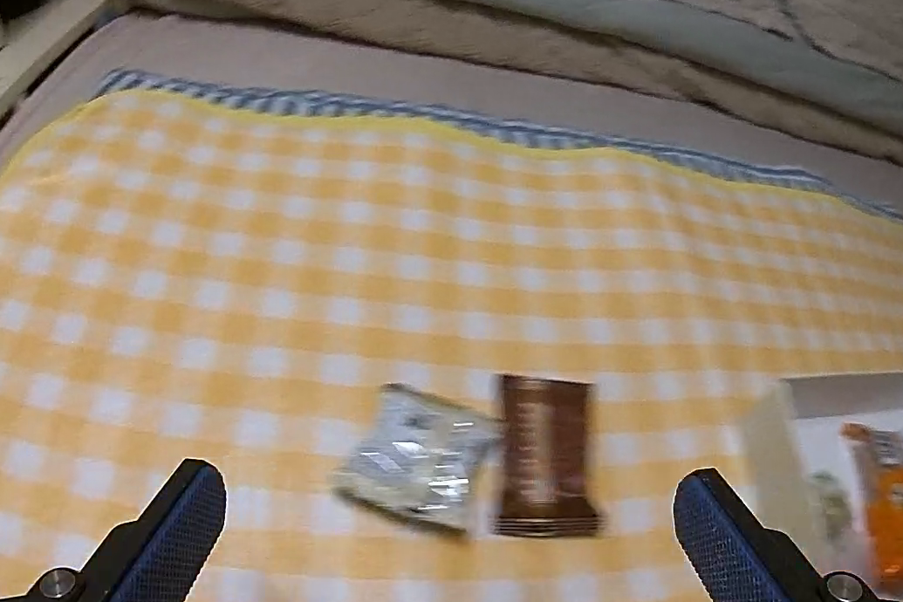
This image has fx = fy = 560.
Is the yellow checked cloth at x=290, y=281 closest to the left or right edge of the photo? left
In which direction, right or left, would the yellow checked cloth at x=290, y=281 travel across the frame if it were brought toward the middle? right
